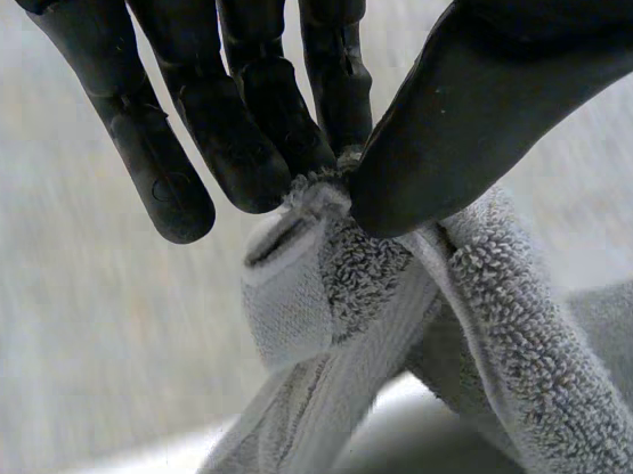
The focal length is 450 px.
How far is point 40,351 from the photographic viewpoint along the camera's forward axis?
472mm

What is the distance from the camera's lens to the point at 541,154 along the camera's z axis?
2.259 ft

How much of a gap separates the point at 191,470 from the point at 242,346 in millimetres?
145

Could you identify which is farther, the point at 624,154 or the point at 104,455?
the point at 624,154

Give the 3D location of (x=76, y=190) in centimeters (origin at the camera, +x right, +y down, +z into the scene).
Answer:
(-26.5, -5.1, 49.1)

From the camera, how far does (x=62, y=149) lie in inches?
19.24

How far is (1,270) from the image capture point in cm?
46.6

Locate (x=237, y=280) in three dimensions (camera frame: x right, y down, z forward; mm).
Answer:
(-94, 53, 538)

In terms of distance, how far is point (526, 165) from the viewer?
0.679 metres

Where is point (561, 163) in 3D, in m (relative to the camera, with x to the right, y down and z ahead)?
(0.385, -0.116, 0.700)

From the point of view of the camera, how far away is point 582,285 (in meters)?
0.699

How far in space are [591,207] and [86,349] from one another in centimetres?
74.8

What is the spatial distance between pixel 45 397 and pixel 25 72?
1.153ft

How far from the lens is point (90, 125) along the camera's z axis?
498 mm

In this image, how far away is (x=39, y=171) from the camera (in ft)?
1.579

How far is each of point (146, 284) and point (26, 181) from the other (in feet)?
0.549

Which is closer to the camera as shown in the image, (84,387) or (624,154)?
(84,387)

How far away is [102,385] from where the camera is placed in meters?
0.488

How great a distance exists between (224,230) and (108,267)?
0.134 metres

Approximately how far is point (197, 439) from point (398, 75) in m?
0.538
